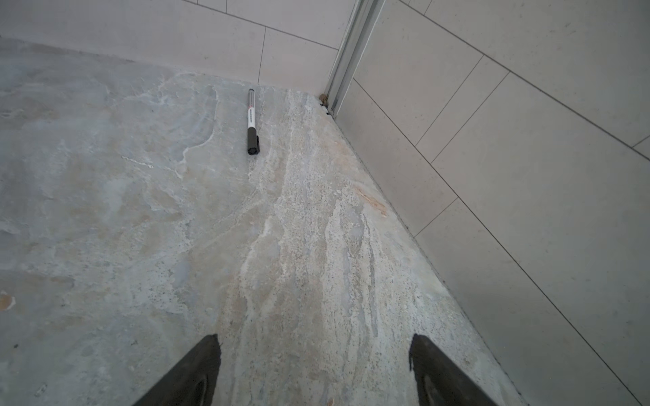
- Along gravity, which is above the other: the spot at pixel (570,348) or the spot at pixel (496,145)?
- The spot at pixel (496,145) is higher.
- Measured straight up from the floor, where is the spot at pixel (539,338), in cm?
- It's 1.8 cm up.
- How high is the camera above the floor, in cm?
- It's 17.7 cm up.
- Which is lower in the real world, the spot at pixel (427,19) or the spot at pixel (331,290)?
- The spot at pixel (331,290) is lower.
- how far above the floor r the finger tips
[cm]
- The tips are 7.9 cm up.
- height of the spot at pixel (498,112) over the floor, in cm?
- Its height is 13.6 cm.
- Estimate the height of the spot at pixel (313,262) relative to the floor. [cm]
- It's 0.0 cm up.
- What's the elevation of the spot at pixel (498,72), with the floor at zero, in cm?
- It's 16.2 cm up.
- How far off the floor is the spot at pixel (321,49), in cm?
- Its height is 7.1 cm.
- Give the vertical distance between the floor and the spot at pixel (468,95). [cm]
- It's 13.3 cm up.
